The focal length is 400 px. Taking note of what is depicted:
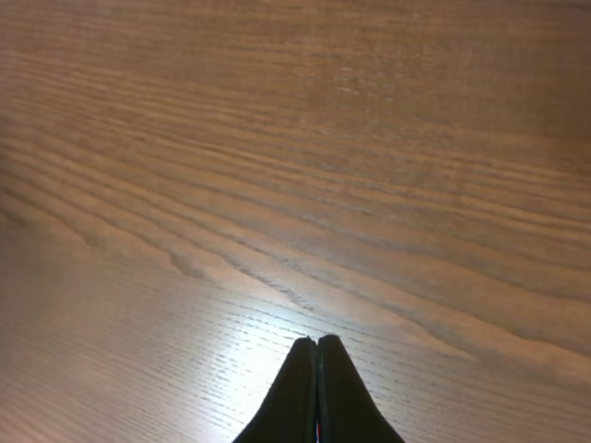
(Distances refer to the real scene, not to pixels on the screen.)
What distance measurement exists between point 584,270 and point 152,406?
0.30 meters

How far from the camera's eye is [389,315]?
23.7 cm

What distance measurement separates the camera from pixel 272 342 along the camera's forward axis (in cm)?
26.4

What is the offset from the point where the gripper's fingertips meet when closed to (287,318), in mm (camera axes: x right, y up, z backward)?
(-9, -28, -164)

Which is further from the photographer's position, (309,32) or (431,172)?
(309,32)

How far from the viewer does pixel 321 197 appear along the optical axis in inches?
9.80

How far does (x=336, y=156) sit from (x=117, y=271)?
0.614 feet

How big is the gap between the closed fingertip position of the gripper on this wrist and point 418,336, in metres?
0.16

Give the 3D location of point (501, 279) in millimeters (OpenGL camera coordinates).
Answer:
(114, -32, -215)

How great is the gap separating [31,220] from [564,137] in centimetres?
38.4

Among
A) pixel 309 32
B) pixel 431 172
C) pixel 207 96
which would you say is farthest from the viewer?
pixel 207 96

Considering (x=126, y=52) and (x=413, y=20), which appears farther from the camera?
(x=126, y=52)

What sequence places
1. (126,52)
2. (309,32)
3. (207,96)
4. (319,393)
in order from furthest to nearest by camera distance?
(126,52), (207,96), (309,32), (319,393)

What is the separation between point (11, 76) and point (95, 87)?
0.295ft

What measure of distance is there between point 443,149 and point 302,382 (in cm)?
18.7

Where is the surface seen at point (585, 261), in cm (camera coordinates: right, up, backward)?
(15.1, -2.1, -20.1)

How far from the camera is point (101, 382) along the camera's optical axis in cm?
31.5

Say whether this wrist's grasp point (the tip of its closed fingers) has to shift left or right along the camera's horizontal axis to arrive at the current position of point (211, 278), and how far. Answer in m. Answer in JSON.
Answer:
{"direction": "left", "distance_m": 0.061}

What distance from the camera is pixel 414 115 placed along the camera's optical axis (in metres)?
0.23

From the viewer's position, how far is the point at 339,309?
247mm

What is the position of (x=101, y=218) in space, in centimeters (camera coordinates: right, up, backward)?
(-14.7, 0.2, -30.9)

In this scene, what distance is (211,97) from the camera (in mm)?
274

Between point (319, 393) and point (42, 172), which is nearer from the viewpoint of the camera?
point (319, 393)

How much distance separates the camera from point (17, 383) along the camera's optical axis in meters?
0.35

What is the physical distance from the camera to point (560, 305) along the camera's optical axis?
8.08 inches

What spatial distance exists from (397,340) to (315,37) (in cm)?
19.2

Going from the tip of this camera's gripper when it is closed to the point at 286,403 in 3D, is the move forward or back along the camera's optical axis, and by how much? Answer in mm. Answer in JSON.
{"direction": "back", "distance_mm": 31}
